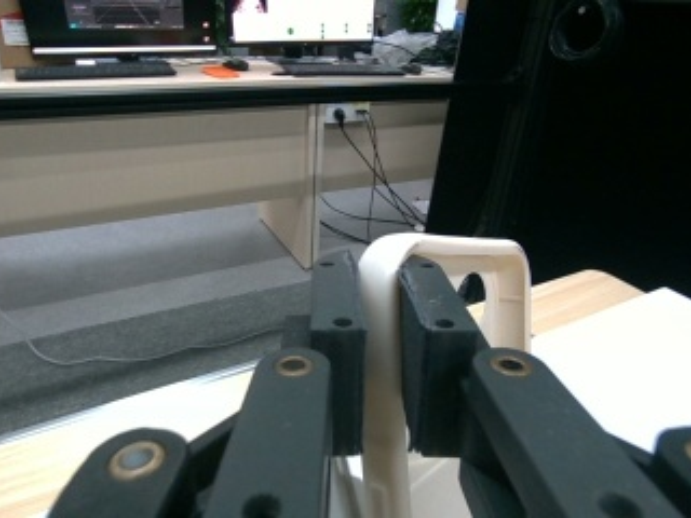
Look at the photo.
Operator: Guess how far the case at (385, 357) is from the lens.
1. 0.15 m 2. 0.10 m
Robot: 2. 0.10 m
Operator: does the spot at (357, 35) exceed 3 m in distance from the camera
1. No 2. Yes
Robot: 1. No
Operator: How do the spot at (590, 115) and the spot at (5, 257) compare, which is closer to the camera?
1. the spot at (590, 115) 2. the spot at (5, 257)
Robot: 1. the spot at (590, 115)
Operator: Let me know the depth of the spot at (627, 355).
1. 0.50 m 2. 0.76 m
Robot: 1. 0.50 m
